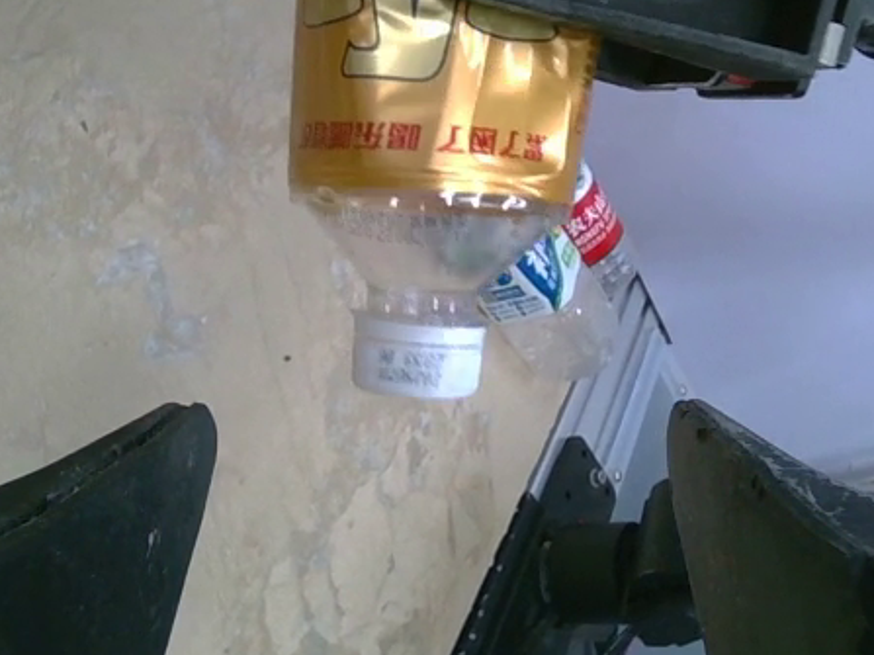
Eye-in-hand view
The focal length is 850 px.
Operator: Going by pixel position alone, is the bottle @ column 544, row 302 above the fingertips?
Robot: Yes.
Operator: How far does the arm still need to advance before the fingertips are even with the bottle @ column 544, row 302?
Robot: Close to 26.5 centimeters.
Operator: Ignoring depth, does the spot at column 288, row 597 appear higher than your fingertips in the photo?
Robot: No.
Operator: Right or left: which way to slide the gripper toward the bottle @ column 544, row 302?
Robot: It's right for the bottle @ column 544, row 302.
